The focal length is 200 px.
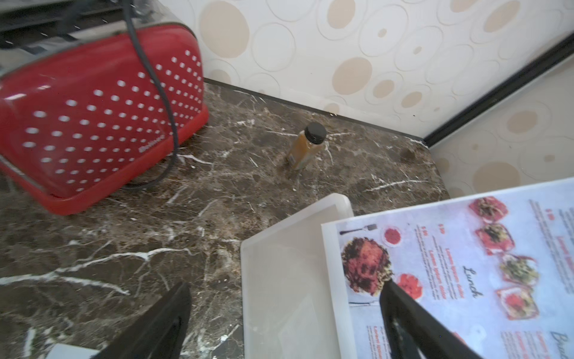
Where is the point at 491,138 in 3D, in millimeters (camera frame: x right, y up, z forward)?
(628, 115, 610)

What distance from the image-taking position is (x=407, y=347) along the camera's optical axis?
8.0 cm

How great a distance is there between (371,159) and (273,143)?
0.961ft

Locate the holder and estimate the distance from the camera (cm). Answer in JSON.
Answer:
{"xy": [295, 223], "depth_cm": 24.1}

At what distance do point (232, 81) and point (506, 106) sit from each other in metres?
0.786

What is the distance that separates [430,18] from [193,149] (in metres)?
0.569

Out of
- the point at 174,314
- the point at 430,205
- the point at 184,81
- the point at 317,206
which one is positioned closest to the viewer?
the point at 174,314

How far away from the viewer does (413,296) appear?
0.450 feet

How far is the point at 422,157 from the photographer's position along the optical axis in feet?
2.217

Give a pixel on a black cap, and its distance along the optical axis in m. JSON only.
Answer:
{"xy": [316, 133], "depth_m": 0.381}

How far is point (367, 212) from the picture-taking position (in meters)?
0.483

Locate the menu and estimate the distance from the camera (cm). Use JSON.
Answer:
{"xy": [465, 264], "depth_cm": 13.1}

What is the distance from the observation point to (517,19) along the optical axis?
447mm

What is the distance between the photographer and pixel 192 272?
305mm

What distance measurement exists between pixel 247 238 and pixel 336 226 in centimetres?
18.3

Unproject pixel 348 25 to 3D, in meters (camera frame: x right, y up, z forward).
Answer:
(0.140, 0.316, 0.442)

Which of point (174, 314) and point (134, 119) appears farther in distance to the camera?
point (134, 119)

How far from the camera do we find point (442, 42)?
482mm

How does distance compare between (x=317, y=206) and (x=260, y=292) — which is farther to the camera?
(x=260, y=292)

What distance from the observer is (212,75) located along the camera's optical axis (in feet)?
1.673
